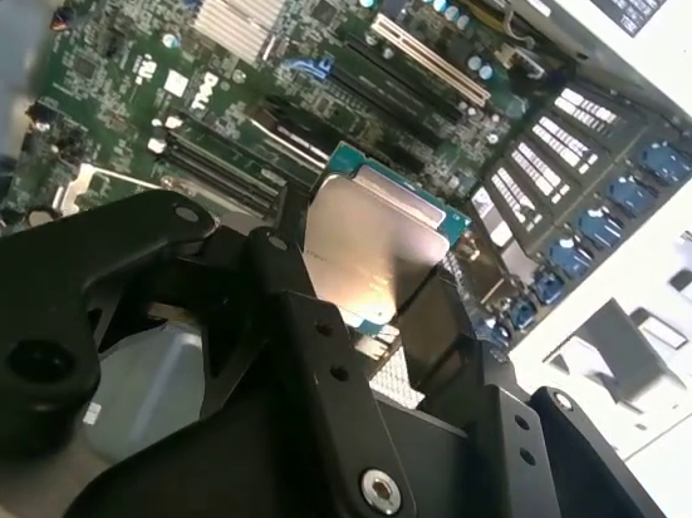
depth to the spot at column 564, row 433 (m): 0.104
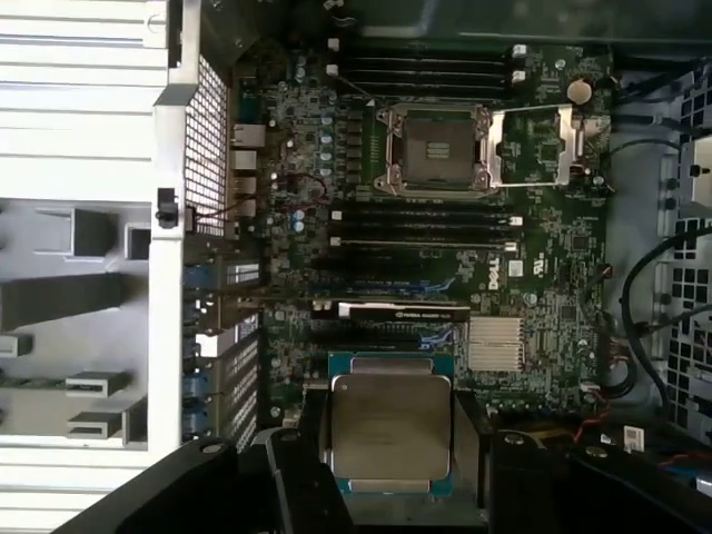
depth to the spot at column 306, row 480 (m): 0.090
